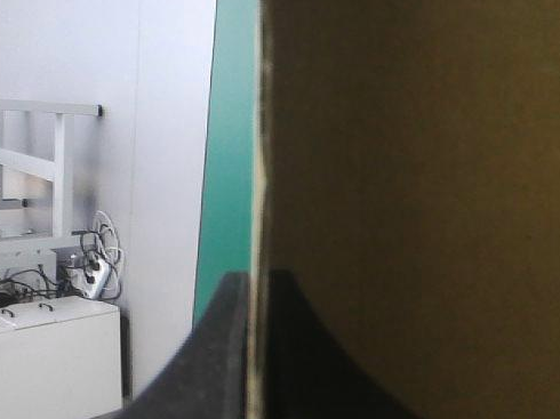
Operator: Depth reading at the surface at (72, 343)? (Unit: m) Roughly is fine.
Robot: 2.4
Operator: Depth reading at the surface at (180, 250)? (Unit: m) Roughly is fine.
Robot: 2.1
Operator: Depth reading at the surface at (164, 72)? (Unit: m) Roughly is fine.
Robot: 2.1
Operator: Depth reading at the surface at (49, 321)? (Unit: m) Roughly is fine.
Robot: 2.3
Operator: Depth reading at the surface at (37, 0)? (Unit: m) Roughly is fine.
Robot: 2.9
Operator: Depth reading at the surface at (41, 18)? (Unit: m) Roughly is fine.
Robot: 2.9
Operator: In the actual world, the surface at (180, 250) is how far from the surface at (164, 72)? (Unit: m) Roughly is fine.
Robot: 0.7
Operator: What's the distance from my viewpoint to the surface at (127, 333)? (Unit: m) Roughly is fine.
Robot: 2.5
